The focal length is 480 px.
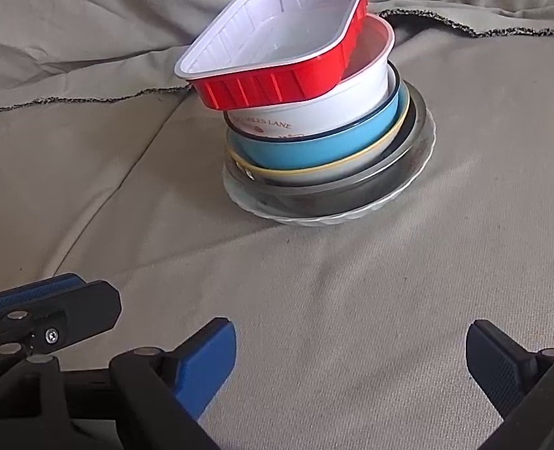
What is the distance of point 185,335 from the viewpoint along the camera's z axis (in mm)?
376

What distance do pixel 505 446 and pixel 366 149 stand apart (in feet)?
0.99

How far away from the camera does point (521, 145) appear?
15.71 inches

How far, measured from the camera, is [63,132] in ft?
2.35

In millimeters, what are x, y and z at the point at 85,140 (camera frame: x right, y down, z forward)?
(-287, -122, 679)

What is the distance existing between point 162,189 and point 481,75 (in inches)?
14.83

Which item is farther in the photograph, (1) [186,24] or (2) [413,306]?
(1) [186,24]

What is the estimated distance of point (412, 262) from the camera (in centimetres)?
35.4

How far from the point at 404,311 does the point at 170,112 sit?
0.48 meters

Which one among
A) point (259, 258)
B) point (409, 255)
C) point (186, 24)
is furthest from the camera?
point (186, 24)

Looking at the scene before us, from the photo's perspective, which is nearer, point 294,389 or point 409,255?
point 294,389

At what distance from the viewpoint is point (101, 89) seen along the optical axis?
2.592ft

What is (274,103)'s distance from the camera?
0.30 meters

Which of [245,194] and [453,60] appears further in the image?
[453,60]

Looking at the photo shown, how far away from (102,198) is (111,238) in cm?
8.9

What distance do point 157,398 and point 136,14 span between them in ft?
2.83

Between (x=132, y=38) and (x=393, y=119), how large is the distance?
0.66 metres

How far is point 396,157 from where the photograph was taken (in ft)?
1.16

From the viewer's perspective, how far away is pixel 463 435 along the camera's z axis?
265mm

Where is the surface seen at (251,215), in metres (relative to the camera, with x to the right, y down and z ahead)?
(-0.023, -0.008, 0.443)

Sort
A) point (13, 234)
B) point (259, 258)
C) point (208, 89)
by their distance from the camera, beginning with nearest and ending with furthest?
point (208, 89)
point (259, 258)
point (13, 234)

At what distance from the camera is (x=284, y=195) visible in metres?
0.37

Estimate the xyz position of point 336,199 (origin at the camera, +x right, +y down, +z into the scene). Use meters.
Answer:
(0.044, -0.019, 0.360)
